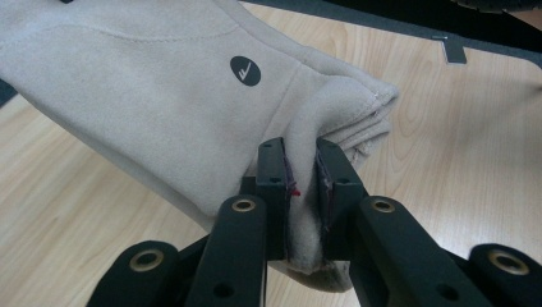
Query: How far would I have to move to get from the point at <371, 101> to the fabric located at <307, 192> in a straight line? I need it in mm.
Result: approx 61 mm
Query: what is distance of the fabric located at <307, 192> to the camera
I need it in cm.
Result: The fabric located at <307, 192> sits about 9.0 cm away.
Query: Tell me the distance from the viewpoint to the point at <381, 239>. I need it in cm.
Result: About 5.9 cm.
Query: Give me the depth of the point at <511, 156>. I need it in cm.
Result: 26.6 cm, roughly.
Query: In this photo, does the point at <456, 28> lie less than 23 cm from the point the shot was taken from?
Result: nope
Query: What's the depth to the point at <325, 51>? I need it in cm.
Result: It's roughly 36.5 cm from the lens.
